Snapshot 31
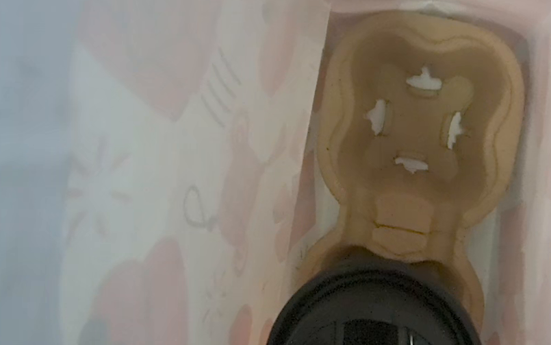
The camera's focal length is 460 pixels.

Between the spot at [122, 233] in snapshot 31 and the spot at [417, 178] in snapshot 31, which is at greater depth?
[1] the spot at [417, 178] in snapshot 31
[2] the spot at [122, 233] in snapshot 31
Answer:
[1]
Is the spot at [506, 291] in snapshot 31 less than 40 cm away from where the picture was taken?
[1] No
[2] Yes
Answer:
[2]
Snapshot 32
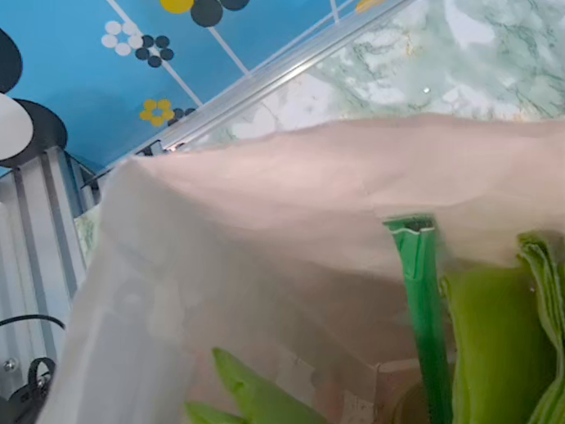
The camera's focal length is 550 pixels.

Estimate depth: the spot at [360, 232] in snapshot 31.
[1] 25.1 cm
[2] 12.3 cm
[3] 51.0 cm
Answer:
[1]
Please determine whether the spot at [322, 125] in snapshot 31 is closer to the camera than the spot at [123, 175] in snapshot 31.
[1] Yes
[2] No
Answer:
[2]
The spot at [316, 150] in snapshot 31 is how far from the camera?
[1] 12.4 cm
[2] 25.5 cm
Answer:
[2]
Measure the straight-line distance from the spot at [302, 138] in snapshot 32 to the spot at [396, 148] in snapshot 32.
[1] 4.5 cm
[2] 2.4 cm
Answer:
[2]
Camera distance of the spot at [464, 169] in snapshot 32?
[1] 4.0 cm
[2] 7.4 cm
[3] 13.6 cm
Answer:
[3]
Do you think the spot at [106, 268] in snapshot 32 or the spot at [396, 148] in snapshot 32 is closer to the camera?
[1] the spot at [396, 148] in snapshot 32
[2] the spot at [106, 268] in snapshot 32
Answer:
[1]
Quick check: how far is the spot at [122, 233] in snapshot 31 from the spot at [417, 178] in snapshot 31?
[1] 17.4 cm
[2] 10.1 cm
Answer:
[1]
